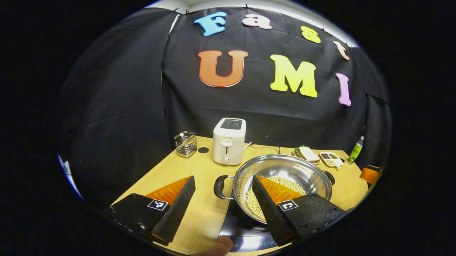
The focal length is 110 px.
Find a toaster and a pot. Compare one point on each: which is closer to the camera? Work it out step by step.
Toaster: at (230, 127), depth ≈ 44.1 cm
Pot: at (287, 166), depth ≈ 29.9 cm
Depths: 29.9 < 44.1
Closer: pot
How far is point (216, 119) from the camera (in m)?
0.701
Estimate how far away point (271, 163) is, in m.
0.299
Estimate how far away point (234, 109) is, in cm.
67.9
